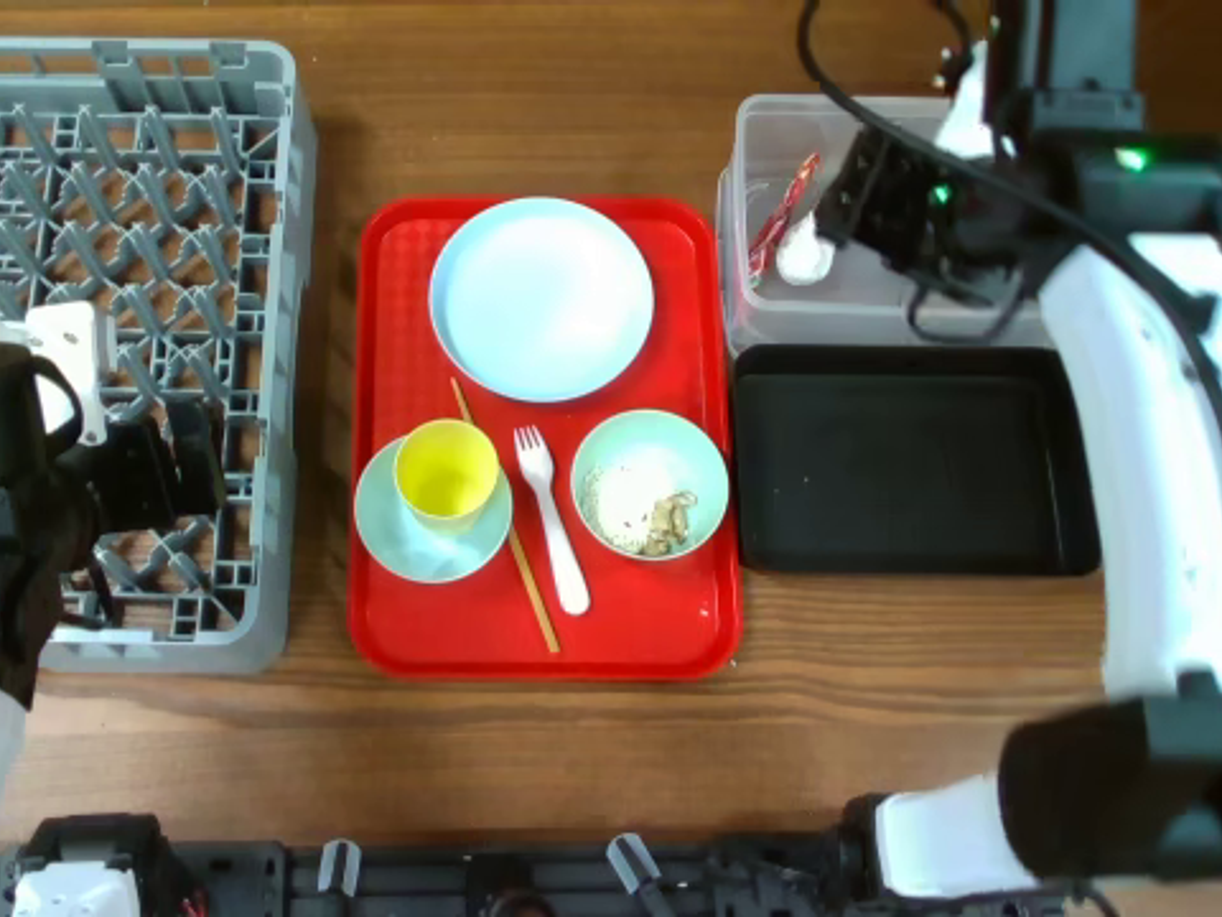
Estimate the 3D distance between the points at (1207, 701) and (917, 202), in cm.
32.2
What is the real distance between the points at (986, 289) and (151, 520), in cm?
49.2
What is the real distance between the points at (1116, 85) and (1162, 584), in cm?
23.9
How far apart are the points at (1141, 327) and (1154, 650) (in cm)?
12.6
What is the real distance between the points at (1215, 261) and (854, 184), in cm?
23.1
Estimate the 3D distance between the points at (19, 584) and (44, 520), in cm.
7.4
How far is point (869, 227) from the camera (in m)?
0.648
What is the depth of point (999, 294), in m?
0.663
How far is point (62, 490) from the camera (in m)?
0.595
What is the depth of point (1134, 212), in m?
0.466
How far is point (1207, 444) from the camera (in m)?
0.434
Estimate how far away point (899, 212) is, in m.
0.649
